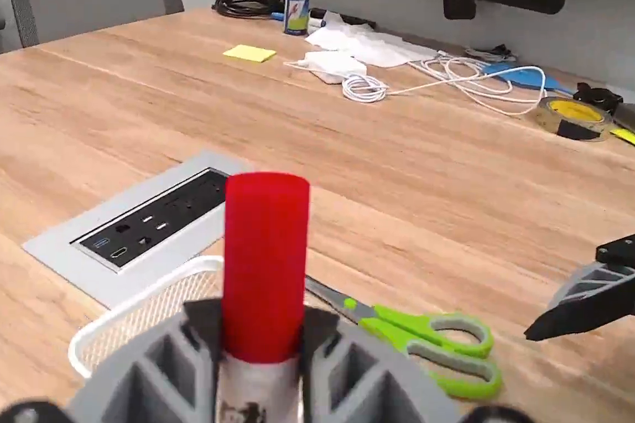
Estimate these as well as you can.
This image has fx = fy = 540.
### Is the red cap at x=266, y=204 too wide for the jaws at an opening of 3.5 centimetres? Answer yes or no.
No

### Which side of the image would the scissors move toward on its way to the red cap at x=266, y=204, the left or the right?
Left

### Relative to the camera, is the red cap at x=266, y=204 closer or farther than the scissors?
Closer

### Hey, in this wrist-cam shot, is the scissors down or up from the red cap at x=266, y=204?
Down

